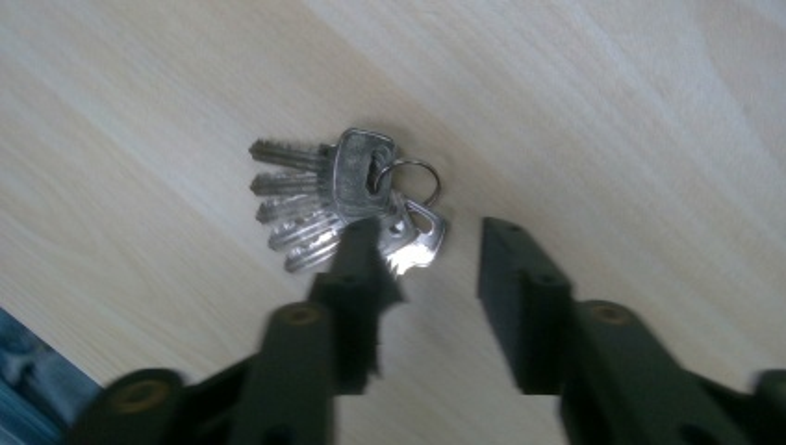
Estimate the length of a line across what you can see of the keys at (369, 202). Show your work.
Real size ≈ 6.7 cm
Endpoints: (256, 216), (438, 194)
Apparent size = √((438 − 256)² + (216 − 194)²) = 183 px
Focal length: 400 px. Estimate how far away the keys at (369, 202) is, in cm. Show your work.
Depth = focal length × real size ÷ apparent size = 400 × 6.7 ÷ 183 = 14.6 cm
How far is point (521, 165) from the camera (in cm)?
12.7
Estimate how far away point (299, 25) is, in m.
0.126
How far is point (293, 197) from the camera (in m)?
0.144
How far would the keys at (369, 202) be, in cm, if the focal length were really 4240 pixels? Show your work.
Depth = focal length × real size ÷ apparent size = 4240 × 6.7 ÷ 183 = 155.2 cm
